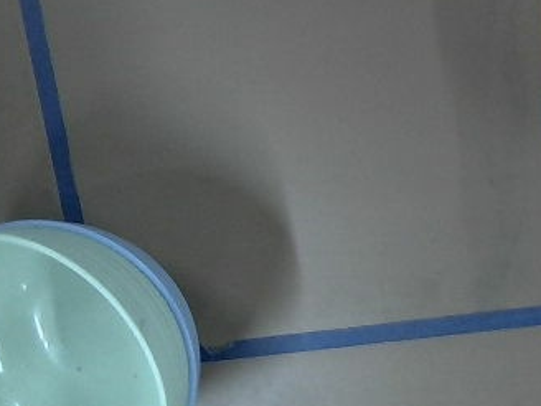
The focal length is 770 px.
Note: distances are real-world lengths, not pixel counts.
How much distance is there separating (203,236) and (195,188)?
24mm

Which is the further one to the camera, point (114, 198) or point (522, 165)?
point (114, 198)

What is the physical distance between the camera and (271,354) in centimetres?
38.7

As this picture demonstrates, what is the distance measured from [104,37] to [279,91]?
0.287ft

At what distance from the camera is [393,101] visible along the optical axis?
356mm

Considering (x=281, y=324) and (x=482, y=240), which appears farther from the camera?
(x=281, y=324)

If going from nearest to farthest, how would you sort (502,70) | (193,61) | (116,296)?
(116,296) < (502,70) < (193,61)

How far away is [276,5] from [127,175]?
0.360 feet

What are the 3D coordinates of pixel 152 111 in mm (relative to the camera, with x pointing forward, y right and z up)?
(381, -56, 44)

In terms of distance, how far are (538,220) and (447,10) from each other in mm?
105

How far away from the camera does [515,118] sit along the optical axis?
13.60 inches

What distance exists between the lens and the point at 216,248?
0.39 metres

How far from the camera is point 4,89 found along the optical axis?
1.294ft

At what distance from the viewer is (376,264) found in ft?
1.21

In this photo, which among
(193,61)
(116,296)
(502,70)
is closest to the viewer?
(116,296)

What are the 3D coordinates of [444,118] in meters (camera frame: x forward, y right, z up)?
(0.352, 0.081, 0.040)

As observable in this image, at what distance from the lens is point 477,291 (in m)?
0.36

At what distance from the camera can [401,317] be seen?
37.0cm

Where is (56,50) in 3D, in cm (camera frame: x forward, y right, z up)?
(38.6, -10.2, 7.3)

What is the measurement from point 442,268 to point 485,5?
0.401 ft

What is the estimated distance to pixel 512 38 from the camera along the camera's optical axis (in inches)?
13.42

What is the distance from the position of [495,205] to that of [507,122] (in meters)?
0.04

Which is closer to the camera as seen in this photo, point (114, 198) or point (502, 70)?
point (502, 70)
